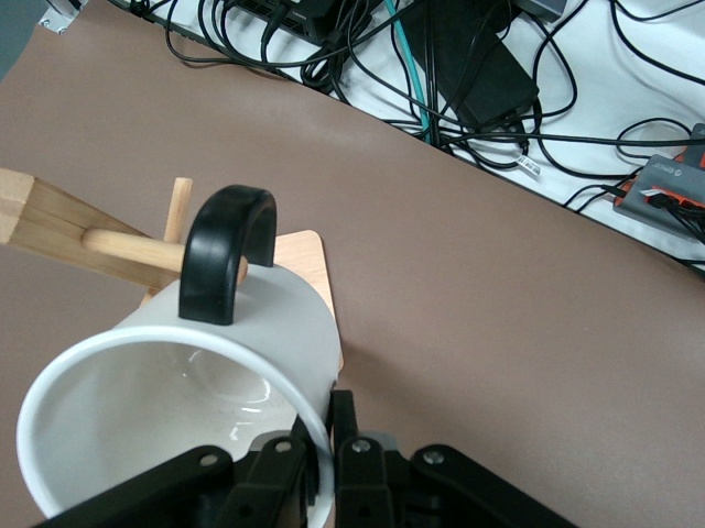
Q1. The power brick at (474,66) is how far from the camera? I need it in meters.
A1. 0.498 meters

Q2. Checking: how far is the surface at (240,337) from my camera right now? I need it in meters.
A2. 0.123 meters

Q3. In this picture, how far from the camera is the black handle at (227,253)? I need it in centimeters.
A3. 12.0 centimeters

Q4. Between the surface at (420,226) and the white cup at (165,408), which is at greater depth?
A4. The surface at (420,226)

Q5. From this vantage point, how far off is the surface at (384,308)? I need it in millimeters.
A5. 469 millimeters

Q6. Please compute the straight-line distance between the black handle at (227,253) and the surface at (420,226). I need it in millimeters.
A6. 385 millimeters

